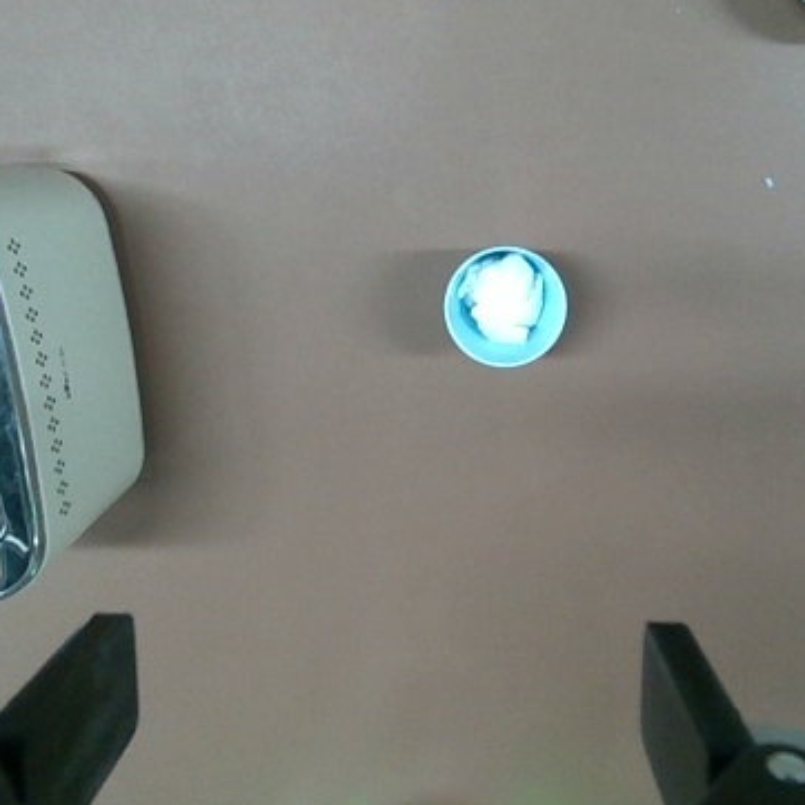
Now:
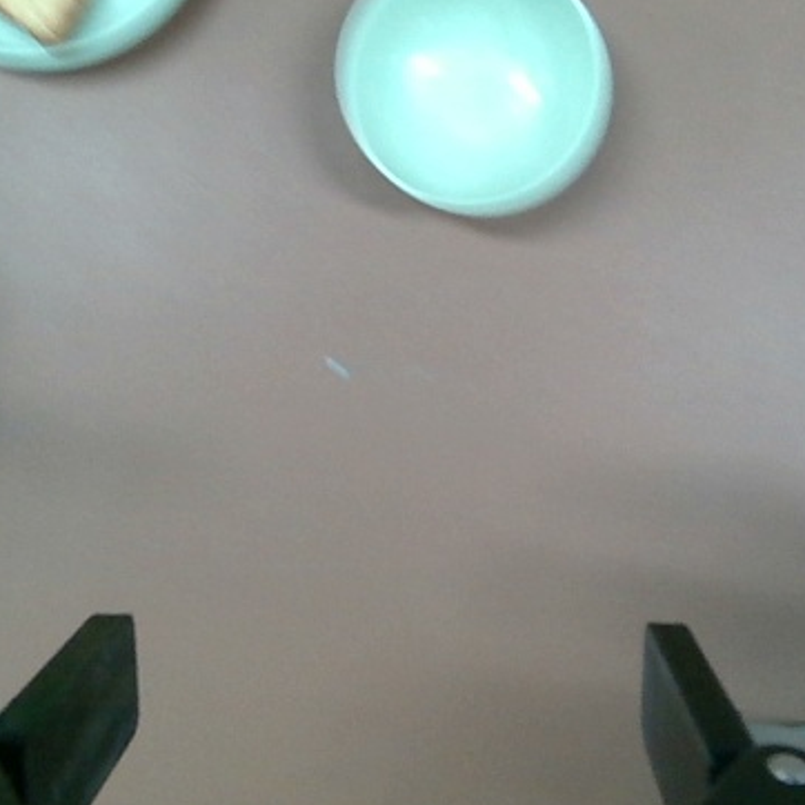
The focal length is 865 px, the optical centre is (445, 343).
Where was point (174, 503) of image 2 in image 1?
[655, 316]
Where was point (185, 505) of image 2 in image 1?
[664, 316]
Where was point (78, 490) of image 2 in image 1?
[578, 320]
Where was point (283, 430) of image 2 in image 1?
[734, 240]
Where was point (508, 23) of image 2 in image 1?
out of view
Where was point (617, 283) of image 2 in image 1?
out of view
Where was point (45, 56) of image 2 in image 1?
out of view
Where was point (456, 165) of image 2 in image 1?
out of view
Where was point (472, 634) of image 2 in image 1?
out of view
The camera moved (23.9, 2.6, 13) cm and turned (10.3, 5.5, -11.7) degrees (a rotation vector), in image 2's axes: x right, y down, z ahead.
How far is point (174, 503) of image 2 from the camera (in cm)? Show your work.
In image 1: (655, 316)
Lens distortion: small
Corrected for the turn = (655, 316) rotated by (-10.3, -5.5, 11.7) degrees = (557, 505)
Disparity in x = 557 - 174 = 383 px
Pixels from centre = 557 - 445 = 112 px
Depth = (focal length * move right - pixels from centre * move ahead) / disparity = (865 * 23.9 - 112 * 13) / 383 = (20673.5 - 1456) / 383 = 19217.5 / 383 = 50.2 cm
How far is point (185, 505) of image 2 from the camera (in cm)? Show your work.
In image 1: (664, 316)
Lens distortion: small
Corrected for the turn = (664, 316) rotated by (-10.3, -5.5, 11.7) degrees = (565, 507)
Disparity in x = 565 - 185 = 380 px
Pixels from centre = 565 - 445 = 120 px
Depth = (focal length * move right - pixels from centre * move ahead) / disparity = (865 * 23.9 - 120 * 13) / 380 = (20673.5 - 1560) / 380 = 19113.5 / 380 = 50.3 cm
